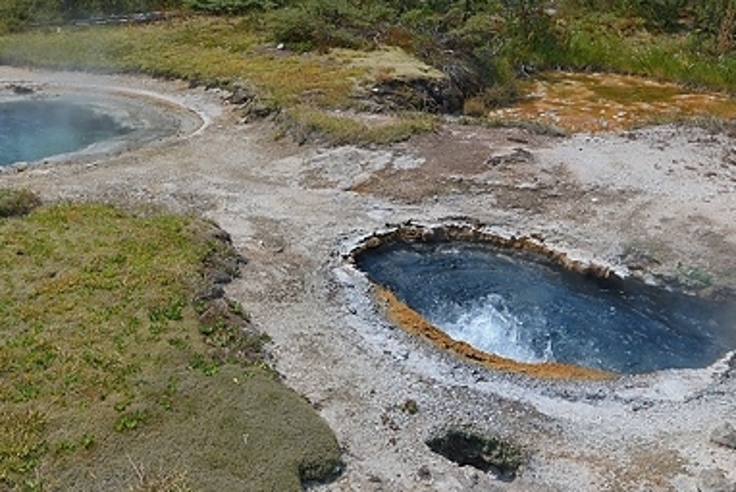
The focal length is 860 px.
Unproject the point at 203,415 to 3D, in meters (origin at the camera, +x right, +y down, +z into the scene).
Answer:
(-1.45, 1.45, 7.66)

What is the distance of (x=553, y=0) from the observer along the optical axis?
28.5 meters

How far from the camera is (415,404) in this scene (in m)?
8.32

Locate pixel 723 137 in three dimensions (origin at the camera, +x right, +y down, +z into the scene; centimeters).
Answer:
(646, -204, 1632)

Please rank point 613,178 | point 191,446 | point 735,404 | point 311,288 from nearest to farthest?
point 191,446, point 735,404, point 311,288, point 613,178

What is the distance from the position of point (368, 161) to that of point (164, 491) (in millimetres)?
8999

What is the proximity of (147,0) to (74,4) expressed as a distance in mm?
2341

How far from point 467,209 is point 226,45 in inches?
463

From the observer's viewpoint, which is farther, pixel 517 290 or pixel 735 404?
pixel 517 290

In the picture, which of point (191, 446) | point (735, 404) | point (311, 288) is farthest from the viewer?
point (311, 288)

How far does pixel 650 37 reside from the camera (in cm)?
2558

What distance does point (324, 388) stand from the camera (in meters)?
8.48

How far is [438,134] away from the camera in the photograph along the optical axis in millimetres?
16336

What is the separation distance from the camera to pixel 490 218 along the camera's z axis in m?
12.8

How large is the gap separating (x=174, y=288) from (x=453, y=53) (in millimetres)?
13989

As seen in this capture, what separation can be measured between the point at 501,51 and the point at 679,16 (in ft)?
23.5

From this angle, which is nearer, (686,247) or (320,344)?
(320,344)

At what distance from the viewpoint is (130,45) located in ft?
74.8

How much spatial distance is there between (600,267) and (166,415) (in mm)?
6252

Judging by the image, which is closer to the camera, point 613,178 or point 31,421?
point 31,421

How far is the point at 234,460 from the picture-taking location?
7190 mm

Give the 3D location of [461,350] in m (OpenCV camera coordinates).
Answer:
(0.98, 1.08, 9.70)

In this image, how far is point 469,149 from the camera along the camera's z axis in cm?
1555
